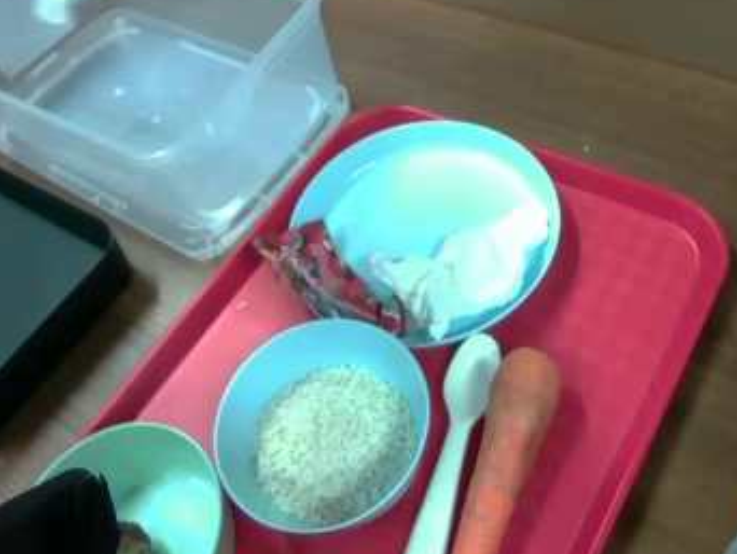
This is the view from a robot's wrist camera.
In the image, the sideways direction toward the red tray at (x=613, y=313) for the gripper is right.
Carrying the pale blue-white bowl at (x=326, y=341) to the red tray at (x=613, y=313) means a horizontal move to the right in the frame.
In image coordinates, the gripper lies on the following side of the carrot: left.
